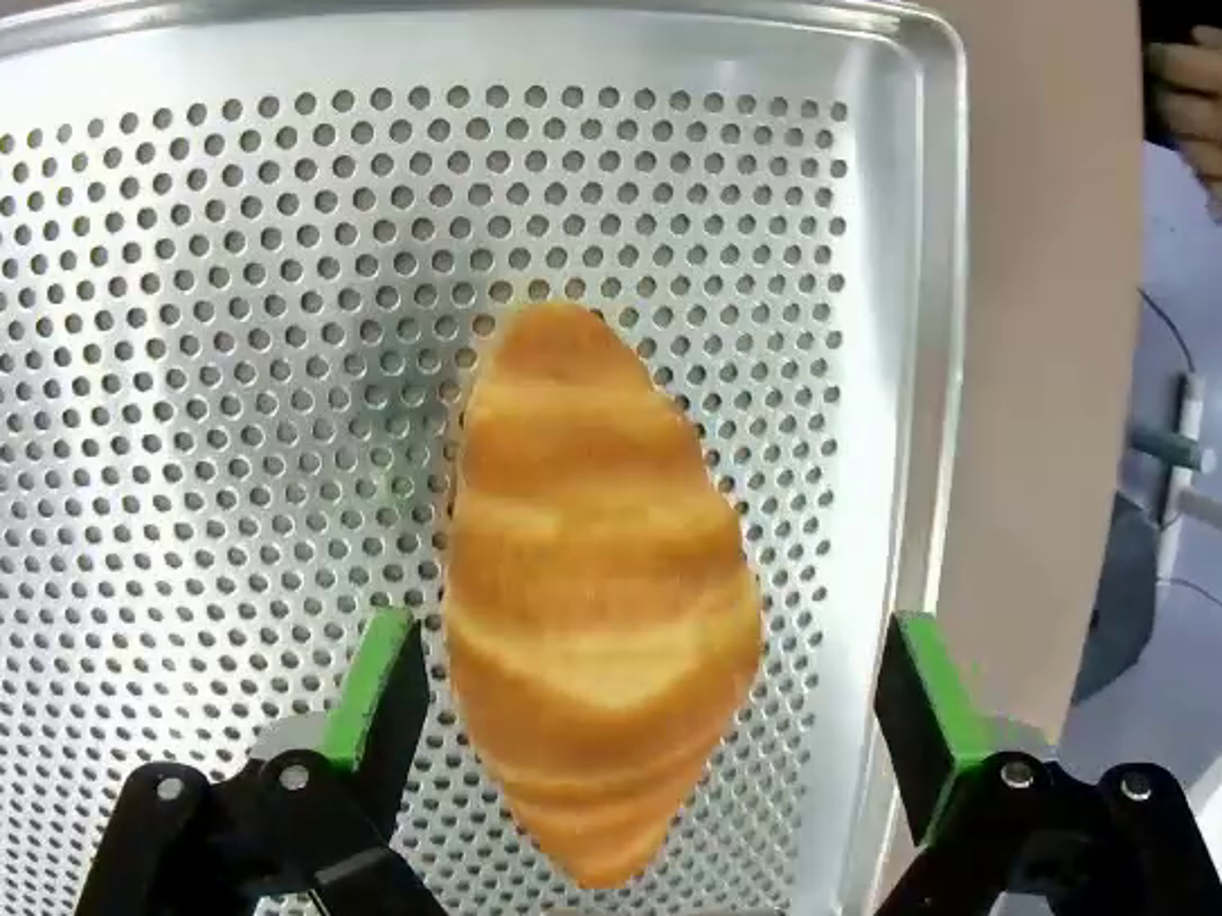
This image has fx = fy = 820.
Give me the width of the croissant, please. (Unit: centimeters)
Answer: ~6.5 centimetres
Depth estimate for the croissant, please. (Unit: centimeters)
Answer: ~14.6 centimetres
